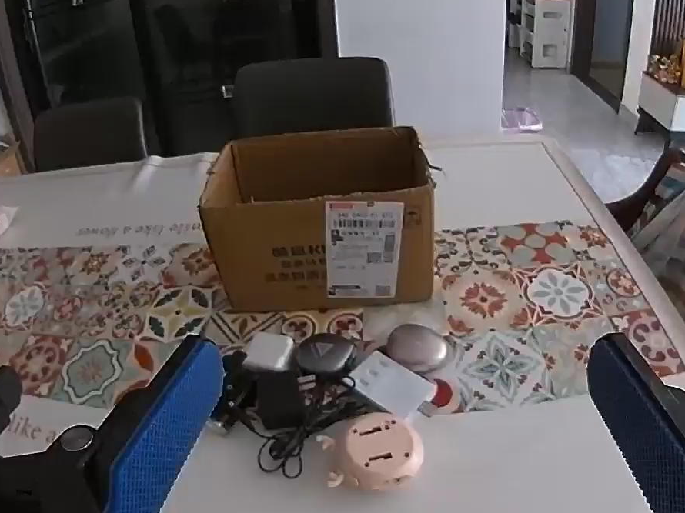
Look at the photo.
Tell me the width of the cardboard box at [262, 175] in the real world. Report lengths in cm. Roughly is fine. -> 23 cm
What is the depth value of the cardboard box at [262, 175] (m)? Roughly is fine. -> 0.58 m
